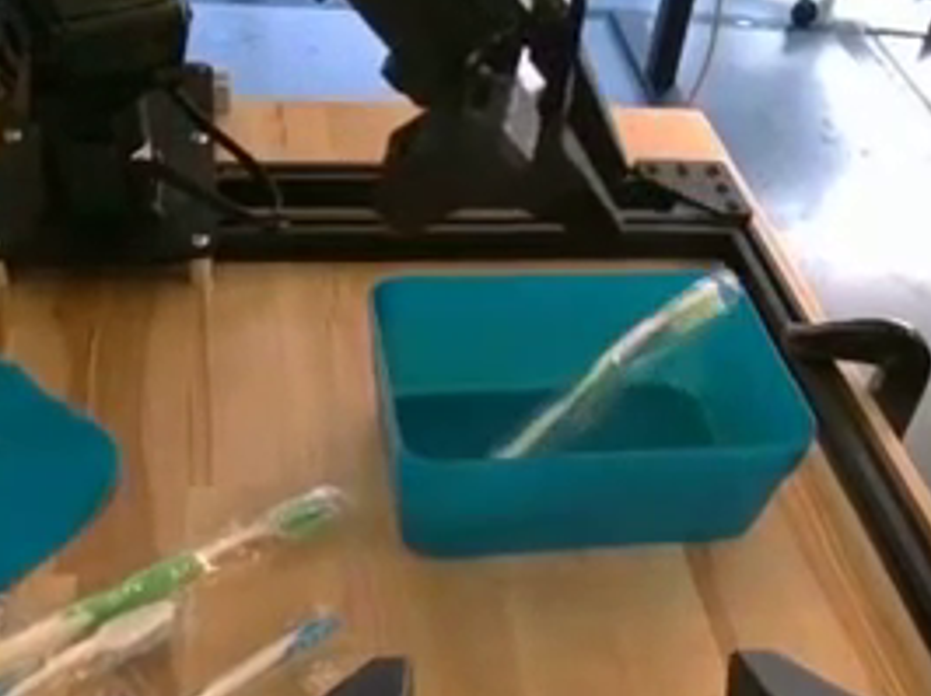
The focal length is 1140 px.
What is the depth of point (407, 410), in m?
0.568
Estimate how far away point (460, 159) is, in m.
0.364
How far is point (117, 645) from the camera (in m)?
0.439
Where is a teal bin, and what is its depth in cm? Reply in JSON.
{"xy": [673, 470], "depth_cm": 48.1}
